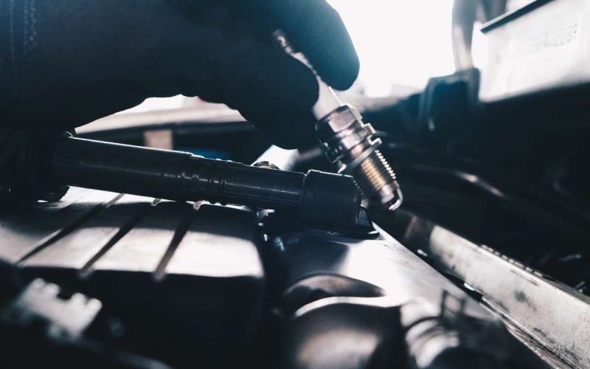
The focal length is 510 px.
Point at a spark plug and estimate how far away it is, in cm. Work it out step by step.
Pixel: (350, 142)
Edges: (278, 29), (393, 209)
Apparent span = √((393 − 278)² + (209 − 29)²) = 214 px
True span ≈ 8.2 cm
Depth = focal length × true span / apparent span = 510 × 8.2 / 214 = 19.5 cm
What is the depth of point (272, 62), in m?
0.194
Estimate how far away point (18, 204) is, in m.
0.168
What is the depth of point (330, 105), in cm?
19.9
